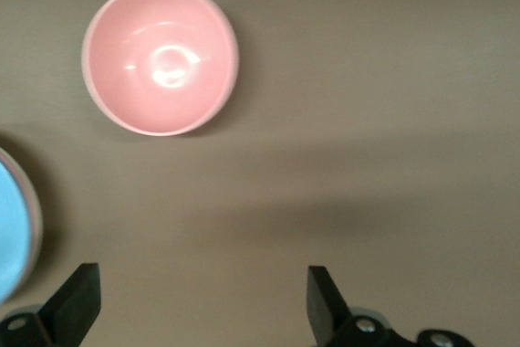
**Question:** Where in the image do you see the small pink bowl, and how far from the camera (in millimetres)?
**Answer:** (x=161, y=59), 356 mm

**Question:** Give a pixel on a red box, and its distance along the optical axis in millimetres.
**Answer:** no red box in view

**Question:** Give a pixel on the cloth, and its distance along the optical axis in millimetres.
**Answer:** not found

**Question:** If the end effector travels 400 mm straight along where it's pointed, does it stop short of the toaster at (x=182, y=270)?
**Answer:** not in frame

